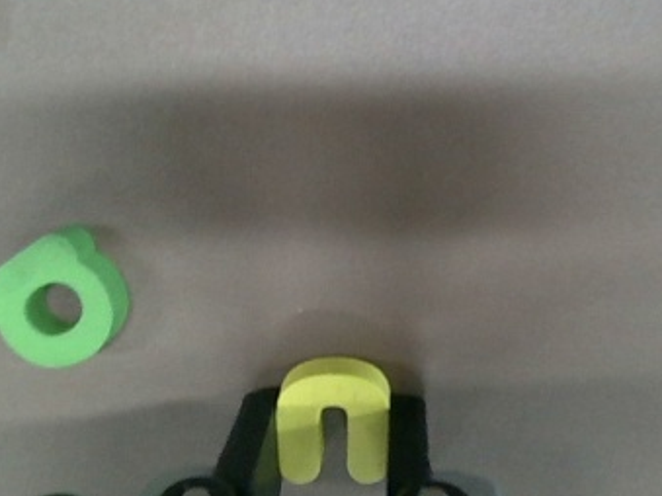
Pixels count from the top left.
Is the point at (137, 428) less than 10 cm from the camera? (yes/no)
no

What depth would a depth sensor at the camera report for the point at (643, 94)? Reply in plain English.
The camera is 13.5 cm from the point at (643, 94).

What is the distance between the camera and the point at (372, 47)? Reply in plain English.
The camera is 13.8 cm from the point at (372, 47).

